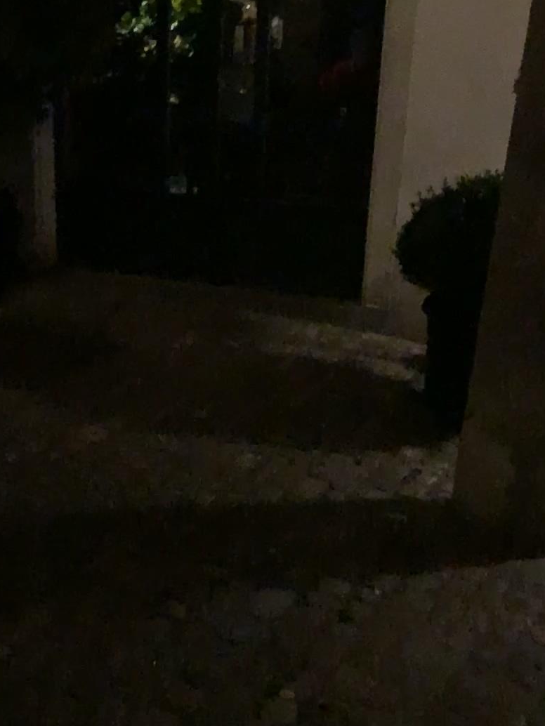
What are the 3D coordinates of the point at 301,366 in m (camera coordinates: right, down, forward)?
(0.13, 0.02, 5.01)

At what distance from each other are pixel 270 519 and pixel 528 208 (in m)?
1.21

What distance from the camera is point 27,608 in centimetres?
284

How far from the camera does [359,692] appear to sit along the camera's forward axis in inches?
103

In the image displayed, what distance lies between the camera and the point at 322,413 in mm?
4446

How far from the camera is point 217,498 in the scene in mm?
3621

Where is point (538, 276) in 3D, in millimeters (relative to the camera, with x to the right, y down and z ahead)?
(752, -242, 3219)

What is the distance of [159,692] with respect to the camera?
2528 mm

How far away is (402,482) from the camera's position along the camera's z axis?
3.87 meters

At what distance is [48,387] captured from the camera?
177 inches

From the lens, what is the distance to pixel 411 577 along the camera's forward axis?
3244mm

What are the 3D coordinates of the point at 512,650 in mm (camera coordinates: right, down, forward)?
(617, 741, 2864)

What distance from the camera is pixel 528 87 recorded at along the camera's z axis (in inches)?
125
